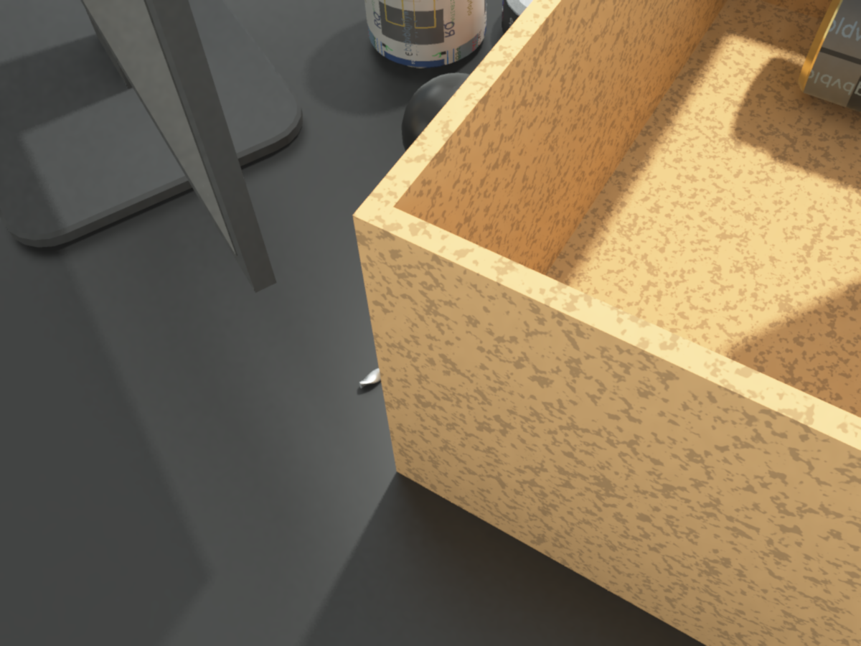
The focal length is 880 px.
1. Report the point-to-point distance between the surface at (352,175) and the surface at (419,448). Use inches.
7.4 inches.
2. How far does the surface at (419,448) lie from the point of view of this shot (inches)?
13.6 inches.
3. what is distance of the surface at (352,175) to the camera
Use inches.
18.8 inches.
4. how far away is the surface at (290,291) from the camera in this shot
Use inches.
17.2 inches.
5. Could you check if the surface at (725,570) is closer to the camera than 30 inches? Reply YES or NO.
YES.
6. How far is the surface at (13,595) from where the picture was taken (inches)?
14.1 inches.
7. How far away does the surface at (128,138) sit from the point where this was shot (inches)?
19.1 inches.
